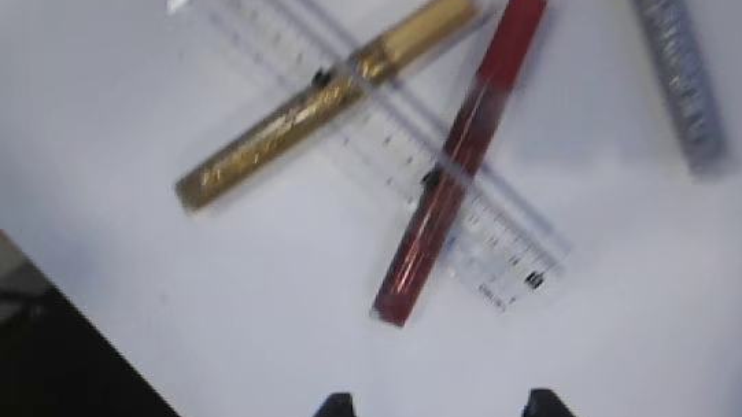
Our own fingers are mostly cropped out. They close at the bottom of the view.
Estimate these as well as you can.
How much should the claw move across and up or down to aim at the gold glue pen seen at <322, 96>? Reply in plain English.
3.5 cm to the left and 3.2 cm up, roughly.
How far forward along the gripper's axis does the gold glue pen seen at <322, 96> sit relative to the gripper's fingertips? Reply in plain English.
The gold glue pen seen at <322, 96> is 13.3 cm ahead.
gripper pushed 6 cm where it points... still short of the silver glue pen seen at <675, 62>? Reply YES or NO.
YES.
